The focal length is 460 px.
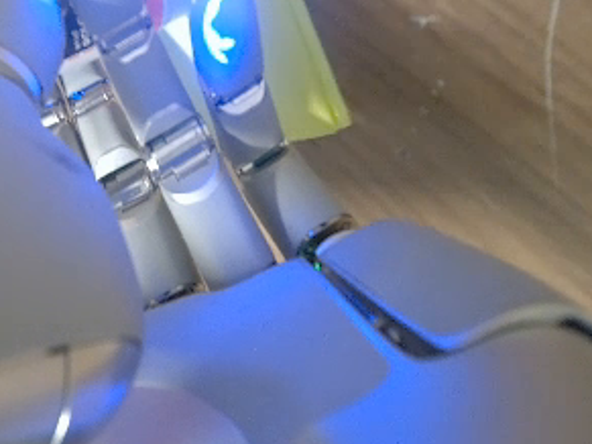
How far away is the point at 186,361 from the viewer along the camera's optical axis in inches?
2.39

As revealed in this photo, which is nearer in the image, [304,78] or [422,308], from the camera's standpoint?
[422,308]

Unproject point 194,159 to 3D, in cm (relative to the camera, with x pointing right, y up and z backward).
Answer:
(-2.4, 1.3, -10.3)

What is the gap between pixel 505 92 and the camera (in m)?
0.13

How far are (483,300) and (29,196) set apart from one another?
6.3cm

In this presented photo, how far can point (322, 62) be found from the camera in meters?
0.15

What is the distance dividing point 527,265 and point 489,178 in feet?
0.09

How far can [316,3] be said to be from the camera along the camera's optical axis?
0.14 meters

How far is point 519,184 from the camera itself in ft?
0.45

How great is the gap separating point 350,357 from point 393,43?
0.299 feet

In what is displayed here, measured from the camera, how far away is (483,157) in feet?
0.45

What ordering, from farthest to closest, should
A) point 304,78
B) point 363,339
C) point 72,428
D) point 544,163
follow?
1. point 304,78
2. point 544,163
3. point 363,339
4. point 72,428

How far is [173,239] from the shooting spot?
4.31 inches

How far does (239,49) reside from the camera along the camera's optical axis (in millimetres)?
105

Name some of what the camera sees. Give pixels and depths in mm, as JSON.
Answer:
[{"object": "yellow sticky note", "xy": [281, 27], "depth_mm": 145}]

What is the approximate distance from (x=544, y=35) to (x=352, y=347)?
83 mm

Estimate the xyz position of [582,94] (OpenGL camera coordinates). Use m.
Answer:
(0.059, 0.026, -0.118)

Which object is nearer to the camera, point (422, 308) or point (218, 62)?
point (422, 308)
